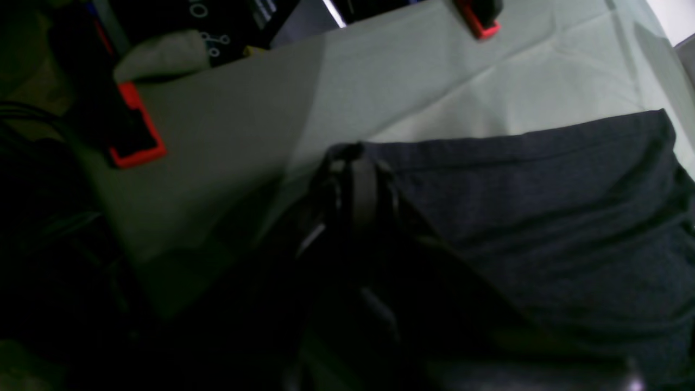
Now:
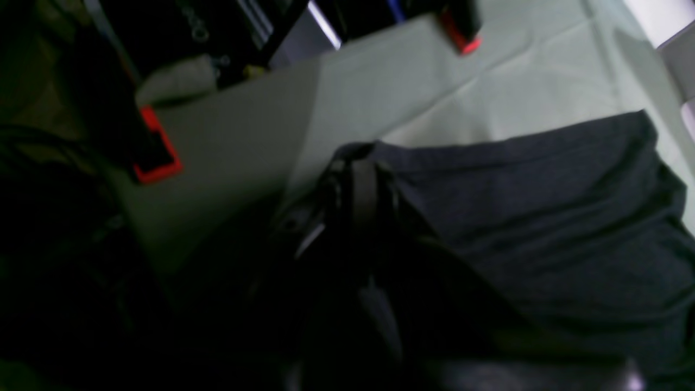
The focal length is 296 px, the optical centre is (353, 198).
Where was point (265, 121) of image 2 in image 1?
[262, 104]
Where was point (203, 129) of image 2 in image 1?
[192, 109]
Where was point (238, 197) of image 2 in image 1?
[228, 187]
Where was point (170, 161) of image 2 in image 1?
[153, 143]
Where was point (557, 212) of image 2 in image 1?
[572, 214]
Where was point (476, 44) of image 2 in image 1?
[495, 29]
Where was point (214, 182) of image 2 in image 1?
[203, 169]
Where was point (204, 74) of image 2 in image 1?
[196, 49]
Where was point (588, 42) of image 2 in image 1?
[611, 33]
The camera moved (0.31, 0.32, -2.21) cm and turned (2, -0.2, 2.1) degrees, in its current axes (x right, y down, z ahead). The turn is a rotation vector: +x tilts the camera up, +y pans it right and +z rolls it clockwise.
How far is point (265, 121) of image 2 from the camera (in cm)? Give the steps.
Same point in image 1: (262, 104)
Lens distortion: small
With the camera's turn undone = (262, 104) rotated by (-2, 0.2, -2.1) degrees = (261, 119)
Disparity in x = 261 - 265 = -4 px, too small to triangulate
Depth ~ 24.9 cm
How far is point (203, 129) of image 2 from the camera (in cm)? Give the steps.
Same point in image 1: (192, 109)
Lens distortion: small
With the camera's turn undone = (192, 109) rotated by (-2, 0.2, -2.1) degrees = (192, 126)
Disparity in x = 192 - 203 = -11 px
Pixels from centre = 192 - 353 = -161 px
Depth = (focal length * move right - pixels from centre * move ahead) / disparity = (296 * 0.31 - (-161) * (-2.21)) / (-11) = (91.76 - 355.81) / (-11) = -264.05 / (-11) = 24.0 cm
